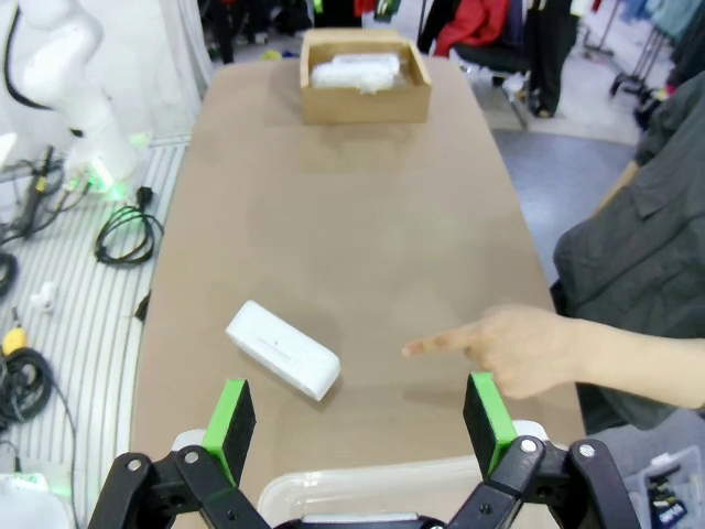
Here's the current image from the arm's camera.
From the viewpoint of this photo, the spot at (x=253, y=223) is 24.3 inches away.
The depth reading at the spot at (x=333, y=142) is 28.2 inches.
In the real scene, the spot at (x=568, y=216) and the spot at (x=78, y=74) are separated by 83.0 inches, point to point.
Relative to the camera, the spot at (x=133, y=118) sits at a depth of 71.9 inches.
